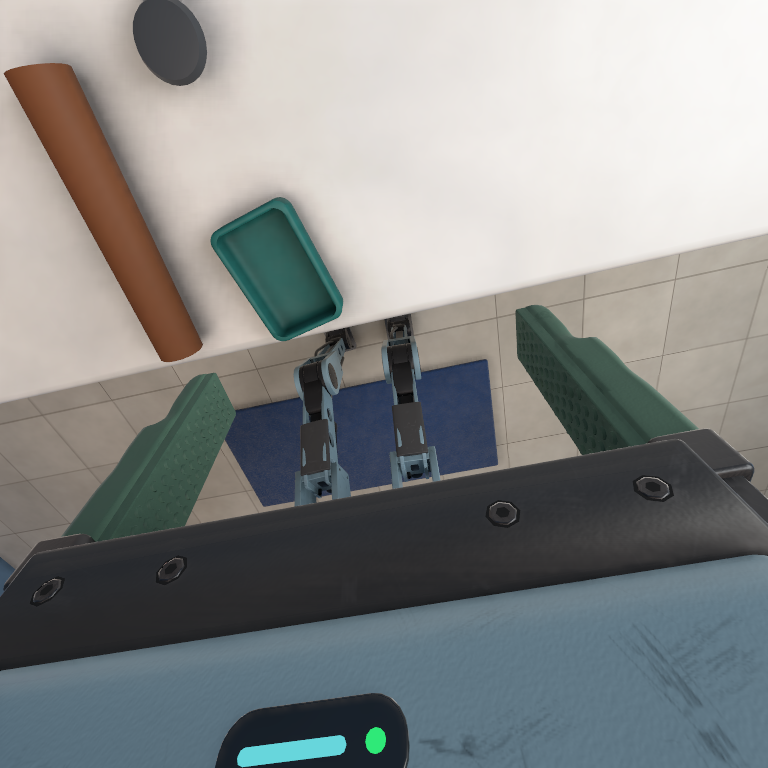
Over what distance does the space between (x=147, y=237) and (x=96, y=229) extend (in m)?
0.038

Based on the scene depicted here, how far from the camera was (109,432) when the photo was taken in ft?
5.497

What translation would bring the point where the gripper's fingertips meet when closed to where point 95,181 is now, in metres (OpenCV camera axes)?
(-0.225, -0.155, 0.174)

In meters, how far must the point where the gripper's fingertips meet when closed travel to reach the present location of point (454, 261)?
0.291

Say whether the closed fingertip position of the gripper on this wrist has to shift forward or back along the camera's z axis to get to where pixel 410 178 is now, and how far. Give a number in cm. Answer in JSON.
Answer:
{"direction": "forward", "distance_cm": 21.5}

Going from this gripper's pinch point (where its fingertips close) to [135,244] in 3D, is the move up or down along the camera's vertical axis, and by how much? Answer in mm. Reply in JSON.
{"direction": "up", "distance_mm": 115}

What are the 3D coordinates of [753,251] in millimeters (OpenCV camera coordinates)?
(1209, -434, 1334)

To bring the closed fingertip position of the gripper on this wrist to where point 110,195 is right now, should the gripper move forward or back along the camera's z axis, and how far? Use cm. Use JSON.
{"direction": "forward", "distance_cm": 18.3}

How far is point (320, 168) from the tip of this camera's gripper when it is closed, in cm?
28.2

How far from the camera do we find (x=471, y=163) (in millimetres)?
362

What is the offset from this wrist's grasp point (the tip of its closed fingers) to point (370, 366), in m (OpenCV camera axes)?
(-0.045, -0.059, 1.383)

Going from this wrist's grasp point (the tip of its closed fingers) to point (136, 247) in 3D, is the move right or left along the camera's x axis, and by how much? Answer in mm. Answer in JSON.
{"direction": "left", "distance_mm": 211}

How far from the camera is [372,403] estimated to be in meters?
1.597

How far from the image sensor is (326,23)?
30.9 cm

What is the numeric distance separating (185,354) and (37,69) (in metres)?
0.234

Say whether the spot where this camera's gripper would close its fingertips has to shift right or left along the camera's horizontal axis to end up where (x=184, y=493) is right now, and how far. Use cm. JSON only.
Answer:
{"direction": "left", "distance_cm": 5.2}

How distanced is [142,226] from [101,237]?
0.110 ft

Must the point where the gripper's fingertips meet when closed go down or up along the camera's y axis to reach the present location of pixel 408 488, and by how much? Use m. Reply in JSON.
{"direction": "down", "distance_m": 0.024}

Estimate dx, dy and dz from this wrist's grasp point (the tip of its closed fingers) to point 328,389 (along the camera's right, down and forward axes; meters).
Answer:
(-0.129, 0.021, 0.841)

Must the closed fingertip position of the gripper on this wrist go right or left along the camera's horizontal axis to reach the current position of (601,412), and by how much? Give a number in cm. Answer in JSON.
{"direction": "right", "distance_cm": 5.5}
